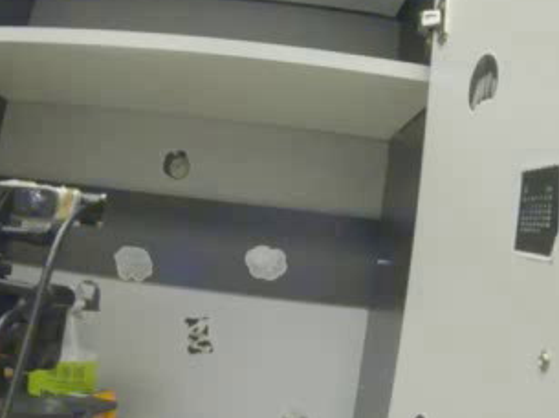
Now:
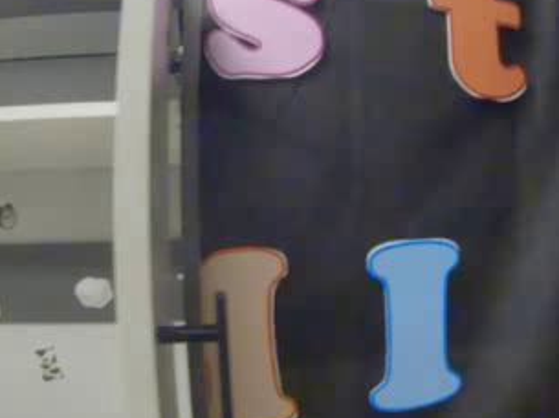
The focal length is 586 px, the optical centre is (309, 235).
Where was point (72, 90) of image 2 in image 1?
[276, 40]
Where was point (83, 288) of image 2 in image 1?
[255, 257]
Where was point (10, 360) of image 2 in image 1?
[153, 326]
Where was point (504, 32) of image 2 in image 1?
out of view
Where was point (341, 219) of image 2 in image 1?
hidden
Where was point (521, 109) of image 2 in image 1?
out of view
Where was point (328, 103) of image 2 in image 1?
hidden
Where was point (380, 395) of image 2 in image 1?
hidden
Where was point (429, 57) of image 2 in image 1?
out of view
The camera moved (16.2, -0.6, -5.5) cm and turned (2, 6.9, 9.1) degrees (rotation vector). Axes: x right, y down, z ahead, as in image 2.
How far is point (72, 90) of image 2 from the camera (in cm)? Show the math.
Match in image 1: (276, 40)
Lens distortion: too large to triangulate
Estimated depth ≈ 74.4 cm
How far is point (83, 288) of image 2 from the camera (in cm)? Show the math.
Match in image 1: (255, 257)
Lens distortion: too large to triangulate
Estimated depth ≈ 75.8 cm
